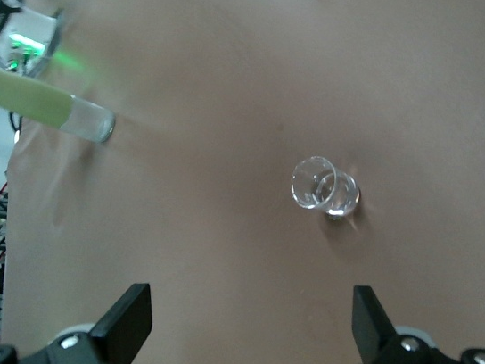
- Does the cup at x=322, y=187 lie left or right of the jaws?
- right
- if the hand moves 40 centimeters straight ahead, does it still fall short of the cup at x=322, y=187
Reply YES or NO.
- NO.
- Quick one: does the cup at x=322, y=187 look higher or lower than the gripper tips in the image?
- Higher.
